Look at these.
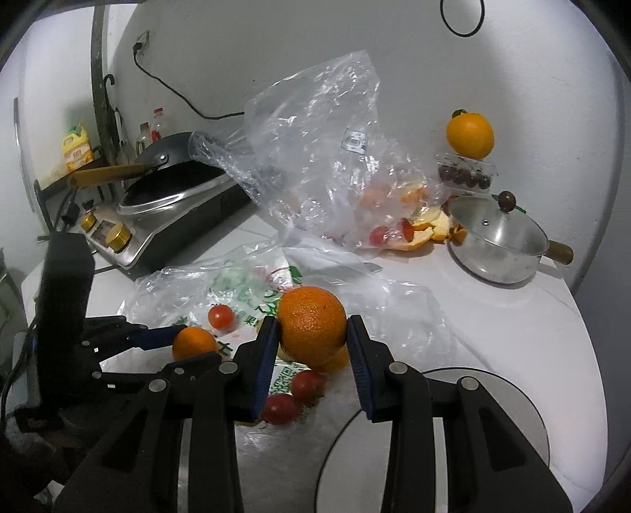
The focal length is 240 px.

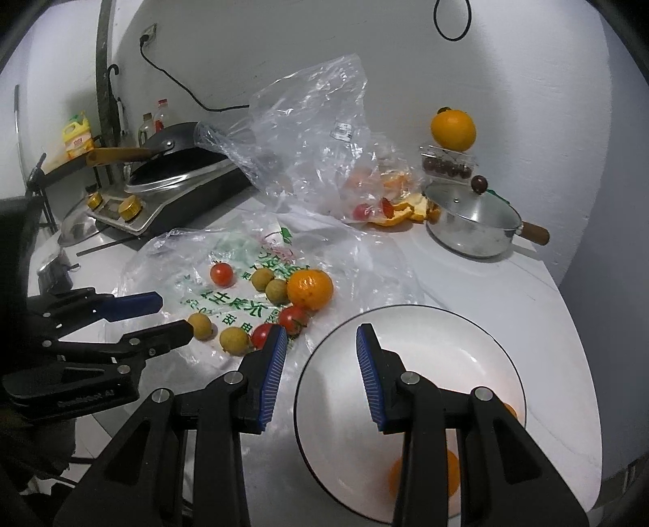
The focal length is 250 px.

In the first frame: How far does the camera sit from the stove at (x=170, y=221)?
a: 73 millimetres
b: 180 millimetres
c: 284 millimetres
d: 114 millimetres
c: 284 millimetres
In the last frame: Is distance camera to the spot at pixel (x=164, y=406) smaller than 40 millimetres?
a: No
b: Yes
a: No
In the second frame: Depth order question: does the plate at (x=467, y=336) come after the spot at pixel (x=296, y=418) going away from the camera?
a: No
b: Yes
b: Yes
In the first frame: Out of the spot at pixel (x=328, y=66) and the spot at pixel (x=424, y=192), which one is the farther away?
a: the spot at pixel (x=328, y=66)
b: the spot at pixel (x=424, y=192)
b: the spot at pixel (x=424, y=192)
